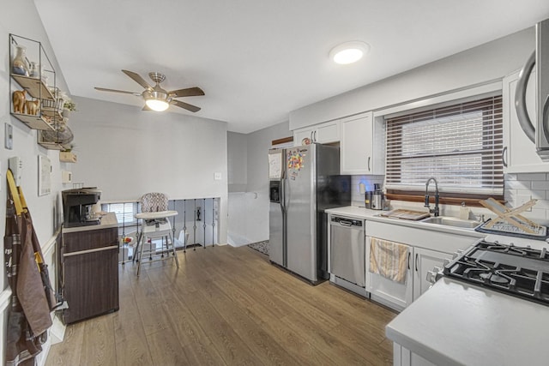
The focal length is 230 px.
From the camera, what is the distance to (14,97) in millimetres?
1198

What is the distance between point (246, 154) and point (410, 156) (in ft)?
12.2

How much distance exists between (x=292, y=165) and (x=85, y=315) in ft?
8.58

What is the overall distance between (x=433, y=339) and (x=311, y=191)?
2.33 meters

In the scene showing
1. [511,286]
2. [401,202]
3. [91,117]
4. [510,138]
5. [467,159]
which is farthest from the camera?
[91,117]

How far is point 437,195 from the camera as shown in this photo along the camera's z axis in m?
2.35

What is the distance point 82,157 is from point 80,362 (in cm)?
262

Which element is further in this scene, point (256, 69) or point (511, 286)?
point (256, 69)

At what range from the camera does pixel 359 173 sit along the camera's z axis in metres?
2.88

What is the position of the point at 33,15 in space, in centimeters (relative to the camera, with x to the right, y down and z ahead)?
(-154, -107, 150)

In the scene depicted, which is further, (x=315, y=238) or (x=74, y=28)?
(x=315, y=238)

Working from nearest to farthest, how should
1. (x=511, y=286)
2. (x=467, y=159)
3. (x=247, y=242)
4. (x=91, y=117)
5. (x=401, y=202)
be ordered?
(x=511, y=286) < (x=467, y=159) < (x=401, y=202) < (x=91, y=117) < (x=247, y=242)

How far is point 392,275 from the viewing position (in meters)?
2.23

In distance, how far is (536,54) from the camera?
0.54 meters

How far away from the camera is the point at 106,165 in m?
3.43

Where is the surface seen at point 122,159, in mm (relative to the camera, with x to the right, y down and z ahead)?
(-2303, -350, 3551)

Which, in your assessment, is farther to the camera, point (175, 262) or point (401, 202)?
point (175, 262)

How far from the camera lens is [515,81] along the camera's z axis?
1.70 meters

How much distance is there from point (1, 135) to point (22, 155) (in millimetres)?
361

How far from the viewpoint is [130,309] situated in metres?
2.34

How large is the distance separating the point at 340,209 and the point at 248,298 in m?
1.50

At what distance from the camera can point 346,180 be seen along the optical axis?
323cm

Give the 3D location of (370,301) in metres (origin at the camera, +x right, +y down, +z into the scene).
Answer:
(1.00, 1.24, 2.46)
